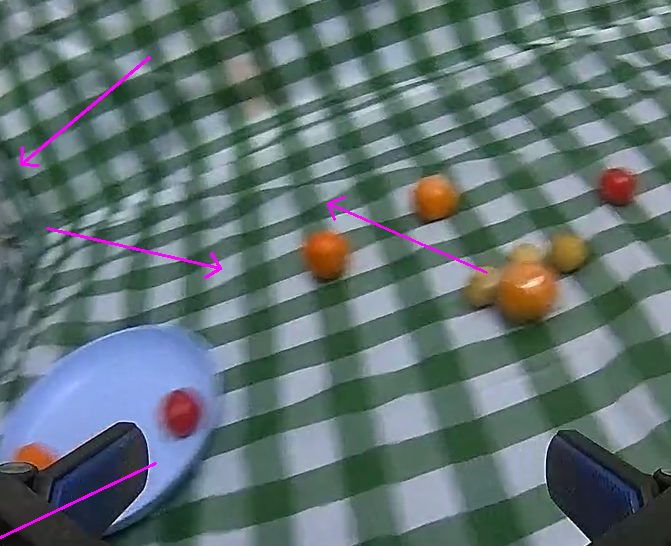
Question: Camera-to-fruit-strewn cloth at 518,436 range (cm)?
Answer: I'd say 32.1 centimeters.

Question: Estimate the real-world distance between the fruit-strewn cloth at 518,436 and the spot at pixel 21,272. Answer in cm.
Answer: Around 59.0 centimeters.

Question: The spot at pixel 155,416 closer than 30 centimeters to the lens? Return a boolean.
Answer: False

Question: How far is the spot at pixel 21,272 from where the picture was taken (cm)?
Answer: Estimated at 66.4 centimeters.

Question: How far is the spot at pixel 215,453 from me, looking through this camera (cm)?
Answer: 38.0 centimeters or so.

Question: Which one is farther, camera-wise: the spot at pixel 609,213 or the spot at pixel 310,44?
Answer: The spot at pixel 310,44, I'd say.

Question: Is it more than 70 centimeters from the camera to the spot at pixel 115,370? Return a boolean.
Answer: False

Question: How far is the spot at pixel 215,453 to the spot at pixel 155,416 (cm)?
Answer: approx 6.8 centimeters

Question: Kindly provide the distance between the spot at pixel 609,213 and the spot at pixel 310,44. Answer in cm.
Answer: I get 42.7 centimeters.

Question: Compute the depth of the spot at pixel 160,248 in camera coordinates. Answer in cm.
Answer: Somewhere near 61.0 centimeters.

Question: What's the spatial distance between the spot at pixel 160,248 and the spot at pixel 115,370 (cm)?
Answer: I get 17.1 centimeters.

